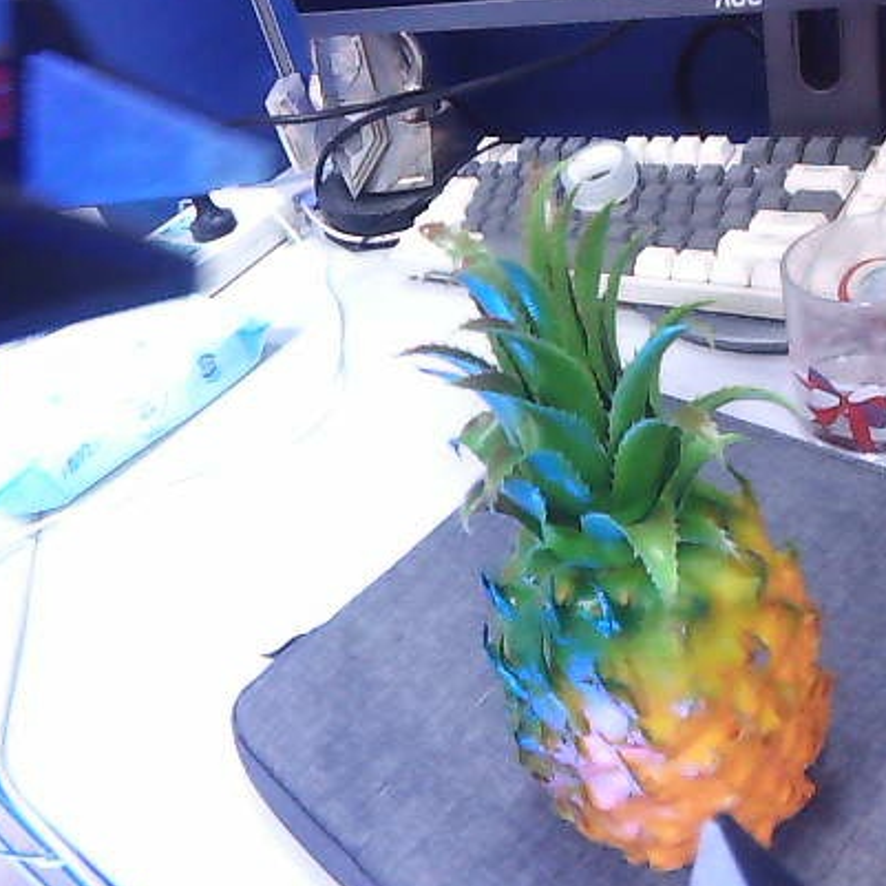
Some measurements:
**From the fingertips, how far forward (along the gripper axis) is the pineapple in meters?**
0.14 m

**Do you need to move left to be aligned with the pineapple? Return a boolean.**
false

